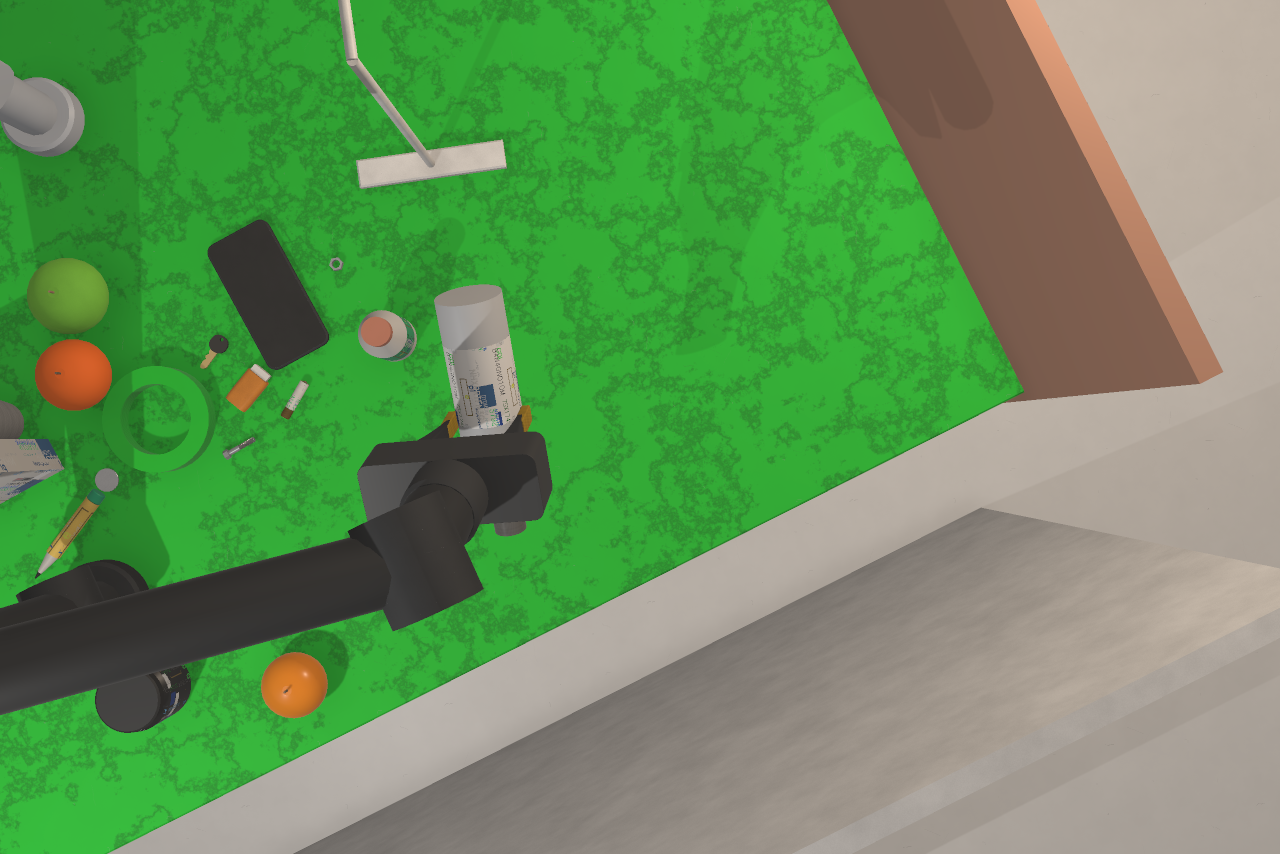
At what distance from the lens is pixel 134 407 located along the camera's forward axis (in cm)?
150.5

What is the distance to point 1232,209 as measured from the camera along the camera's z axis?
6.931ft

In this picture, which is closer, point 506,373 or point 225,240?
point 506,373

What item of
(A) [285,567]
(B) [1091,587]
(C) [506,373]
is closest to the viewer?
(A) [285,567]

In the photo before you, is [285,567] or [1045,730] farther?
[1045,730]

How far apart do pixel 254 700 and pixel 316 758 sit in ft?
2.11

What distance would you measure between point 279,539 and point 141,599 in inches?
22.17

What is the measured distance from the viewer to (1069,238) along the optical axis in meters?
1.16

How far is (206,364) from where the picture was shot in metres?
1.50

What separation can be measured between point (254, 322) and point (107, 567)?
302mm

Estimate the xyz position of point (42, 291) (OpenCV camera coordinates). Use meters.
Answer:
(-0.619, -0.140, 1.433)

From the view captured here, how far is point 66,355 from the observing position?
144.0cm

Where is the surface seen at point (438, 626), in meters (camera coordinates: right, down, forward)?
(-0.219, 0.217, 1.503)

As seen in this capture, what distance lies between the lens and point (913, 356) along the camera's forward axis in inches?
59.27

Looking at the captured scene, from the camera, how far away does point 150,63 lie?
1.51 m

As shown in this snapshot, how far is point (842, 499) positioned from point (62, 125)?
1.20 meters

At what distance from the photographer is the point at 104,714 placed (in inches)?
55.40
